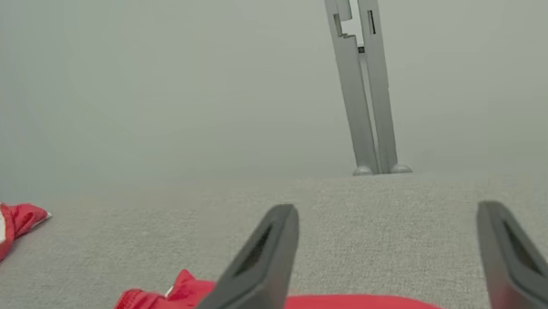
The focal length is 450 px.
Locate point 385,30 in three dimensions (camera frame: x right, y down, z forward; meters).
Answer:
(0.173, -0.193, 0.692)

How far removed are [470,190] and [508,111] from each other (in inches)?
13.81

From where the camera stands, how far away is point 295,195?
0.464m

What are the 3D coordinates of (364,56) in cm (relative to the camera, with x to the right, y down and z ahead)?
(14.6, -15.9, 72.6)

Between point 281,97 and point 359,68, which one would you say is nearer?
point 359,68

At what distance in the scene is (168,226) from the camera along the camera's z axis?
1.543ft

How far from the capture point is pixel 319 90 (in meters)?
0.774

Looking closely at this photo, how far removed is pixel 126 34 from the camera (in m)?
0.864

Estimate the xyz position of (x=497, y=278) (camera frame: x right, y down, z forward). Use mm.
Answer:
(44, 25, 82)

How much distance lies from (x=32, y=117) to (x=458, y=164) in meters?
0.854

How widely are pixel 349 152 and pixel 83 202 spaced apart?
418 mm

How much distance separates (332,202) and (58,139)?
0.776 m

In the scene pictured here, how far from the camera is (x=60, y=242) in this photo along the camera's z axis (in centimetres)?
49.9

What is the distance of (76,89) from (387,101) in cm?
59.9

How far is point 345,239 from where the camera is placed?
0.361 m

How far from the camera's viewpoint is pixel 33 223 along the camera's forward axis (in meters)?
0.557

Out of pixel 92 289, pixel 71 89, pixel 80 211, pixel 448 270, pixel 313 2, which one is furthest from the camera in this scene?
pixel 71 89

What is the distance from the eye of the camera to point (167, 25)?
2.721 feet

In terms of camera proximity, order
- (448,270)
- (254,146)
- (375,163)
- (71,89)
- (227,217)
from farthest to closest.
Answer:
(71,89), (254,146), (375,163), (227,217), (448,270)

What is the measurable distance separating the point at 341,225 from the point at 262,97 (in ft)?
1.543

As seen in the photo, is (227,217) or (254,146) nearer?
(227,217)

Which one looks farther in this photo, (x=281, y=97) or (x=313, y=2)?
(x=281, y=97)

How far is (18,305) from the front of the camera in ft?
1.330
